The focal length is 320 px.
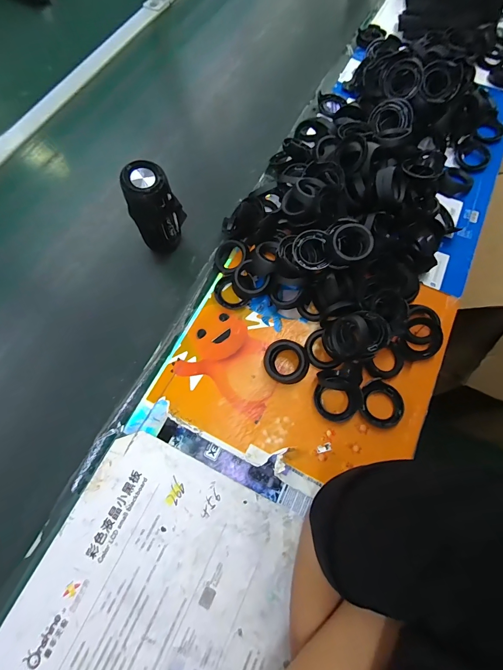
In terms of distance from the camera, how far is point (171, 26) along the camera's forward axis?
88.4 cm

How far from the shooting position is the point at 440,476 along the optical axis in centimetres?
117.1

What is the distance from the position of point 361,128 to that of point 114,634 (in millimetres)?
822

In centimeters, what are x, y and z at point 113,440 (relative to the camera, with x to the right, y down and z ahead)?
(-19.2, 14.7, 44.3)

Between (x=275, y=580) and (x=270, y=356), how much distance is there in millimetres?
279

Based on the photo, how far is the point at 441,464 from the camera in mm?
1173

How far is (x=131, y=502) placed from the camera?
0.416m

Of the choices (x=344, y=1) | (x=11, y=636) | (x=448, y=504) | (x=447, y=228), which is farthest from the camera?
(x=448, y=504)

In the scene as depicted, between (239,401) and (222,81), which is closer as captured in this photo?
(239,401)

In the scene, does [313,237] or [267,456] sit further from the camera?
[313,237]

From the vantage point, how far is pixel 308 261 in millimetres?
478

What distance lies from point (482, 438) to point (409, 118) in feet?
3.635

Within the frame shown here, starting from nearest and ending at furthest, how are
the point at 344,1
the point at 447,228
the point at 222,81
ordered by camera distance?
the point at 447,228, the point at 222,81, the point at 344,1

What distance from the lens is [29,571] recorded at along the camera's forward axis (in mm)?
389

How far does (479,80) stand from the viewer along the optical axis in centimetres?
71.6

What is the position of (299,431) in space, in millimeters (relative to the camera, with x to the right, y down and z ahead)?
(68, 136, 451)

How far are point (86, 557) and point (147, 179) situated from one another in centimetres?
49.9

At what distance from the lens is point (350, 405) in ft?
1.497

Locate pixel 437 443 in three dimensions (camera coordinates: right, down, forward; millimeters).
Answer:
(694, 407, 1190)

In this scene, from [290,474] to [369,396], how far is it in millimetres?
161

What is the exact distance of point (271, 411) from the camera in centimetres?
46.1

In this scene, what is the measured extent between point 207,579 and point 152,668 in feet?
0.335

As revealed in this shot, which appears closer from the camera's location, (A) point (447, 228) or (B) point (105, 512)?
(B) point (105, 512)
